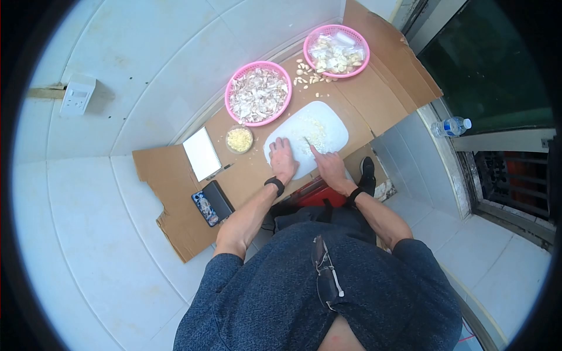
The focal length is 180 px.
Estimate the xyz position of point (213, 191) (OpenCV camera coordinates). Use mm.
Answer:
(-309, 41, 716)

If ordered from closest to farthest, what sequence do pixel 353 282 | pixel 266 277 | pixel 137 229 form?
pixel 353 282 < pixel 266 277 < pixel 137 229

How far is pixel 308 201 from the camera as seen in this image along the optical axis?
0.96 meters

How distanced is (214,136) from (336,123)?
0.50 metres

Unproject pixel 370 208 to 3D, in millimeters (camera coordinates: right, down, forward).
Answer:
(235, 76, 462)

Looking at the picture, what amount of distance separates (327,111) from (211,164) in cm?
51.7

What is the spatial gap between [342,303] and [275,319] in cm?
7.9

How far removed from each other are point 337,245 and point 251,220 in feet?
0.76

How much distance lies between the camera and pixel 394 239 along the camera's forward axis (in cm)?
37.1

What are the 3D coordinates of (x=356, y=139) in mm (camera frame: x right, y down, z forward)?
(261, -156, 628)

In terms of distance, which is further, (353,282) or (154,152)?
(154,152)

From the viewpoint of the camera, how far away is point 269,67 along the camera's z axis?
57.4 cm

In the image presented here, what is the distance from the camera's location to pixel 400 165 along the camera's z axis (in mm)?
1026

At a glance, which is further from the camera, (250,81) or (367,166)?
(367,166)

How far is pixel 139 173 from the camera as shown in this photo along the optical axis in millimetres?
494

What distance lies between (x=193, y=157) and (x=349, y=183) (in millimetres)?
651

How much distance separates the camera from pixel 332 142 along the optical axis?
643 millimetres

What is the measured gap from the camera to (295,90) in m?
0.64

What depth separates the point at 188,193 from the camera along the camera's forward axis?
26.14 inches

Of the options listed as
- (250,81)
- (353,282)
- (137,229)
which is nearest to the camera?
(353,282)

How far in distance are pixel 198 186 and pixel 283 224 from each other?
42.7 centimetres

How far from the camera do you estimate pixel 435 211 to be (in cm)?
77.9

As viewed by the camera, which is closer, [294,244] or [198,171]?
[294,244]
